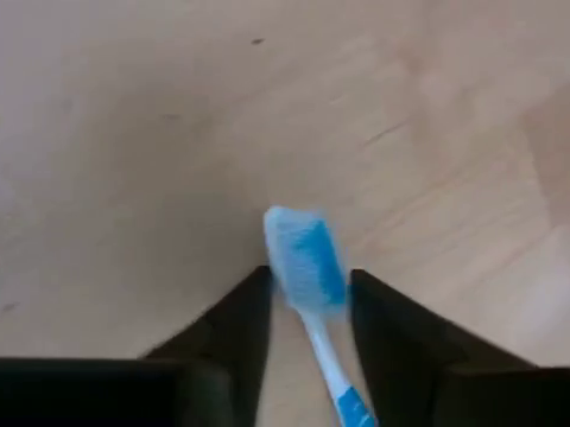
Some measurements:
Input: Along the viewing direction, how far away is the point at (181, 112)?
a: 2 in
b: 1 in
c: 6 in
d: 3 in
Output: d
Input: Give the depth of the point at (323, 377) relative to the camera.
a: 4 in
b: 7 in
c: 3 in
d: 11 in
Output: a
Input: The point at (308, 148) — depth?
a: 8 in
b: 4 in
Output: b
Input: In this picture, how far from the camera is the point at (317, 286)?
a: 8 in
b: 17 in
c: 4 in
d: 2 in
Output: c
Input: Which is more close to camera, the point at (382, 217) or the point at (543, 342)?
a: the point at (543, 342)
b: the point at (382, 217)
Output: b
Input: What is the distance between the camera and the point at (417, 100)?
a: 4 in
b: 43 in
c: 20 in
d: 9 in
Output: a
